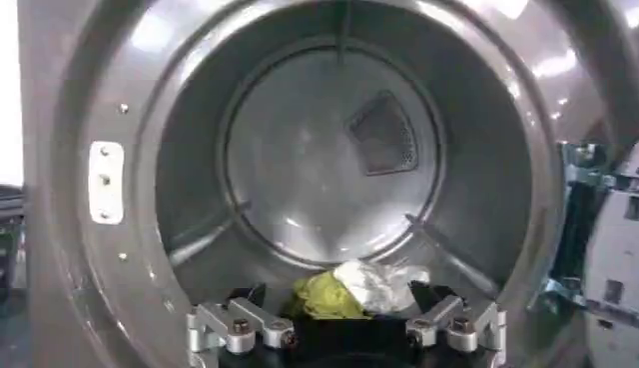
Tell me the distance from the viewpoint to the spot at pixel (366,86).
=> 33.4 inches
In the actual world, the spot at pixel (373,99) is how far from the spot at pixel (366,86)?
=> 1.5 inches
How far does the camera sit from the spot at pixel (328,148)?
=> 35.3 inches
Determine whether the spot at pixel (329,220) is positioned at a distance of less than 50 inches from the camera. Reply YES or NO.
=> YES
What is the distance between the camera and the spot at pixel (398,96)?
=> 33.3 inches
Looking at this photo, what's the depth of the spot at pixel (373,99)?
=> 33.7 inches
